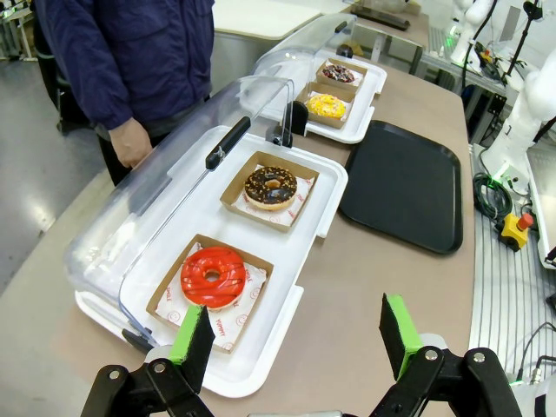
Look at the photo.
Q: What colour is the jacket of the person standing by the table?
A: Dark navy blue
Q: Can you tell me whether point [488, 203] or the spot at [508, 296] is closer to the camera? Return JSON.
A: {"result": "spot at [508, 296]"}
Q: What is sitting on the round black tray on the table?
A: The black tray is rectangular rather than round, and it is empty.
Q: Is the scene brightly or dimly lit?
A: Brightly lit
